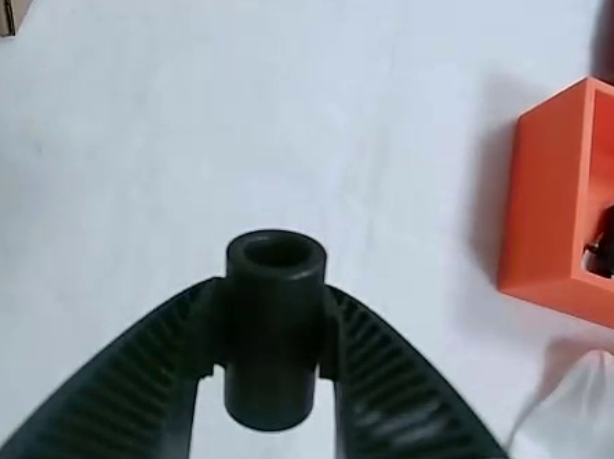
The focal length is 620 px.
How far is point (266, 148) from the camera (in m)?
0.29
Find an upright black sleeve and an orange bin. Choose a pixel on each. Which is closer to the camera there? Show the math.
Upright black sleeve: at (275, 337), depth ≈ 12.2 cm
Orange bin: at (556, 212), depth ≈ 28.3 cm
Comparison: 12.2 < 28.3
Closer: upright black sleeve
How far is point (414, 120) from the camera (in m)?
0.32
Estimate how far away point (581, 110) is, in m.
0.29
